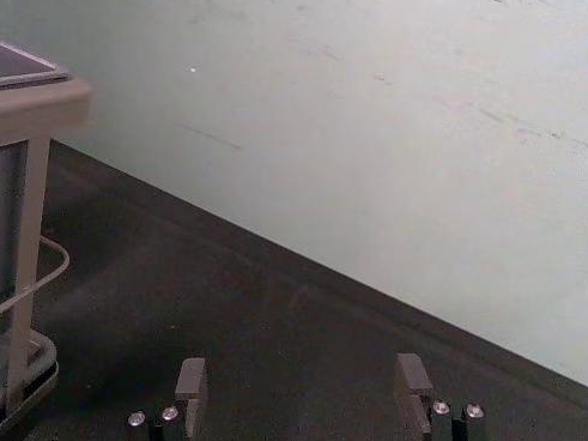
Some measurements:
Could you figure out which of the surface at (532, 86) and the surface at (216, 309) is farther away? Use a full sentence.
Of the two, the surface at (532, 86) and the surface at (216, 309), the farther is the surface at (532, 86).

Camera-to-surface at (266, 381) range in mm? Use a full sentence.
Seen from the camera, the surface at (266, 381) lies at a depth of 296 millimetres.

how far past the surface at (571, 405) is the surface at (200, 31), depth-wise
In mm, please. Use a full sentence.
The additional distance from the camera to the surface at (200, 31), beyond the surface at (571, 405), is 297 millimetres.

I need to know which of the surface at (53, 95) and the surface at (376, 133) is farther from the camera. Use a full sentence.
Of the surface at (53, 95) and the surface at (376, 133), the one farther from the camera is the surface at (376, 133).

